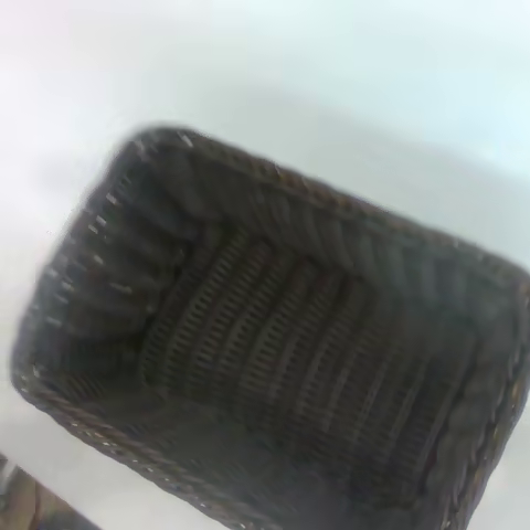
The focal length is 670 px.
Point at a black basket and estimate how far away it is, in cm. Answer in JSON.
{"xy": [286, 354], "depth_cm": 50.9}
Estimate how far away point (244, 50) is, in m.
0.58
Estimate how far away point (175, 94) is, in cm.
57.7
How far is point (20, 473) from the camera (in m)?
0.53
